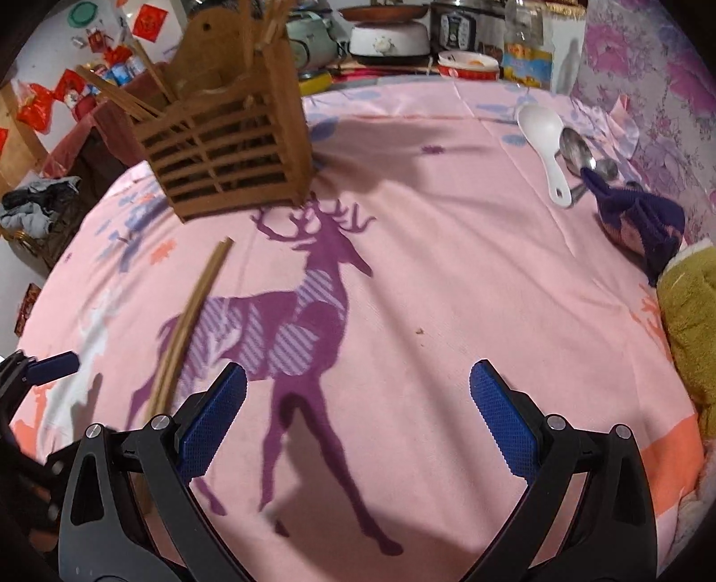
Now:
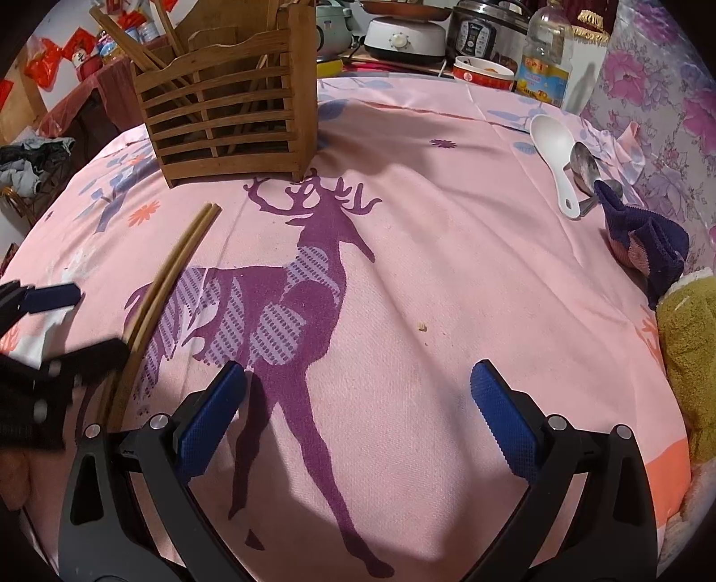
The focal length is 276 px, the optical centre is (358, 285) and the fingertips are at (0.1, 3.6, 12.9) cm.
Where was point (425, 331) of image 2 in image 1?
[422, 334]
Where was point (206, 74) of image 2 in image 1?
[199, 119]
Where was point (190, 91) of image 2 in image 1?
[187, 136]
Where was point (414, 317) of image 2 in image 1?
[411, 323]
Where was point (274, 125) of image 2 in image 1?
[269, 158]
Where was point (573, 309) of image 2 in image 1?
[564, 300]
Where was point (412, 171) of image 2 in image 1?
[403, 185]
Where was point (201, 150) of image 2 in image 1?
[206, 188]
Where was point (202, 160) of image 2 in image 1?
[208, 197]
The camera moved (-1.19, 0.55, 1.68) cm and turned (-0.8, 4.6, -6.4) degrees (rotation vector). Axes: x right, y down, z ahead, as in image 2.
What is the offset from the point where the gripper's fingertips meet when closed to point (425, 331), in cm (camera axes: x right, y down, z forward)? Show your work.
Same point in image 1: (422, 334)
Lens distortion: small
With the camera's turn undone = (422, 334) rotated by (0.8, -4.6, 6.4) degrees = (393, 335)
Disparity in x = 393 - 425 = -32 px
Pixels from centre = 393 - 358 = 35 px
Depth = (focal length × move right - pixels from centre × move ahead) / disparity = (276 × (-1.19) - 35 × 1.68) / (-32) = (-328.44 - 58.8) / (-32) = -387.24 / (-32) = 12.1 cm
Right of the camera = (x - centre x) × depth / focal length = (425 - 358) × 12.1 / 276 = 2.9 cm
Down from the camera = (y - centre y) × depth / focal length = (331 - 285) × 12.1 / 276 = 2.0 cm
From the fingertips = (right, down, depth) - fingertips = (2.9, 2.0, 12.1) - (0.1, 3.6, 12.9) = (2.8, -1.6, -0.8) cm
Between the fingers? maybe
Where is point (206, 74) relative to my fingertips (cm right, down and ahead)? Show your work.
Same point in image 1: (199, 119)
Lens distortion: too large to triangulate
Depth by eye ≈ 12.7 cm
Right of the camera ≈ -10.6 cm
Down from the camera ≈ -14.7 cm
From the fingertips = (right, down, depth) - fingertips = (-10.6, -14.7, 12.7) - (0.1, 3.6, 12.9) = (-10.7, -18.3, -0.2) cm
Between the fingers? no
